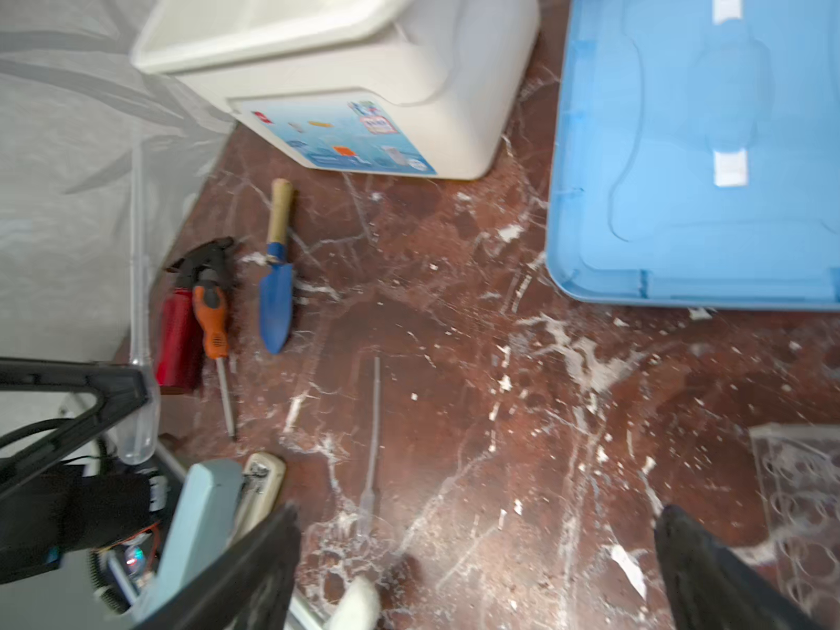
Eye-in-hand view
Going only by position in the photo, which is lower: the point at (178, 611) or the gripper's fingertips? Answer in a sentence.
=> In the photo, the point at (178, 611) appears lower than the gripper's fingertips.
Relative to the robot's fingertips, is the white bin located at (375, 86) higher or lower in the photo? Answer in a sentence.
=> In the photo, the white bin located at (375, 86) appears higher than the robot's fingertips.
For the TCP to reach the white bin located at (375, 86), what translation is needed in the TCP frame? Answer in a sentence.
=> Getting the fingertips onto the white bin requires moving 2.5 inches to the left, 4.4 inches up and 8.9 inches forward.
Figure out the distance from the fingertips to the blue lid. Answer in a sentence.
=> The distance from the fingertips to the blue lid is 11.4 inches.
